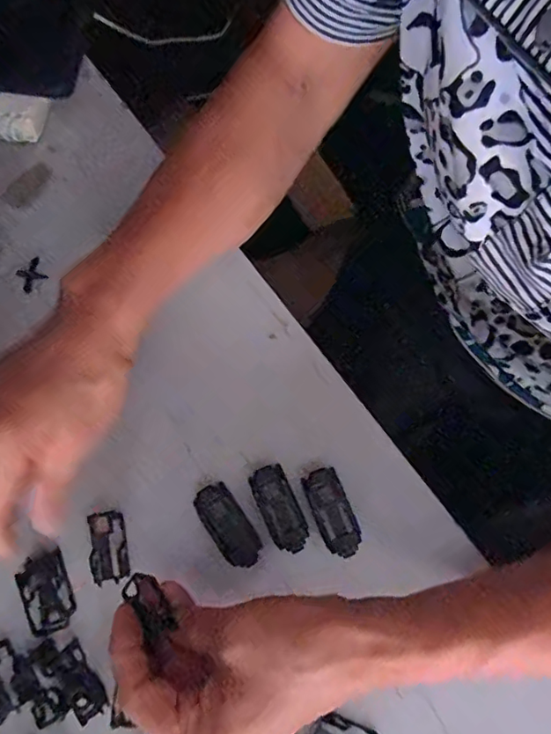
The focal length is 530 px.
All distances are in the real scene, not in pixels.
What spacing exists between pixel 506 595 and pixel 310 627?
99mm

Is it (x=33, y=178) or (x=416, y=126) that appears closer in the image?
(x=416, y=126)

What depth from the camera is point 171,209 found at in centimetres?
29.5

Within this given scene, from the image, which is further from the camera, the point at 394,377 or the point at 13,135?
the point at 394,377

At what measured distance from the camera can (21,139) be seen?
0.365m

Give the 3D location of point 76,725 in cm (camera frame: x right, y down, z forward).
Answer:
(-11.3, 20.3, 29.8)

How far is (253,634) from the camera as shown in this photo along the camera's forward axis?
0.233 meters

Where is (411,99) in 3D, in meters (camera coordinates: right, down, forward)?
(0.073, -0.144, 0.283)

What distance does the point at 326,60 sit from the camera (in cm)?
32.7

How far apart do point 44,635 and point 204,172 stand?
0.933 feet

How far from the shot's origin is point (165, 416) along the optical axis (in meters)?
0.336

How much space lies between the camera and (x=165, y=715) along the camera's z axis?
229 millimetres

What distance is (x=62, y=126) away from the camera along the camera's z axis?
365 mm

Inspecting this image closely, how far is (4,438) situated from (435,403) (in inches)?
12.48

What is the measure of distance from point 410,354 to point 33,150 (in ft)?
1.049

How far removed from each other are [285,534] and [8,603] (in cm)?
16.7

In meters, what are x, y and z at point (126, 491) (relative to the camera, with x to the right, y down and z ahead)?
(-0.092, 0.077, 0.324)

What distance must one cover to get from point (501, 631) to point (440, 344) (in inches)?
9.57

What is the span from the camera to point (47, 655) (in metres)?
0.303

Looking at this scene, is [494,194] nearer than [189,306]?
Yes

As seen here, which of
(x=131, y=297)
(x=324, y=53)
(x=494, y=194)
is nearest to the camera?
(x=494, y=194)

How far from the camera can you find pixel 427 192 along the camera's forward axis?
33.1cm

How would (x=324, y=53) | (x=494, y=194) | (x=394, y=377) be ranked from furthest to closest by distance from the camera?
(x=394, y=377) > (x=324, y=53) > (x=494, y=194)
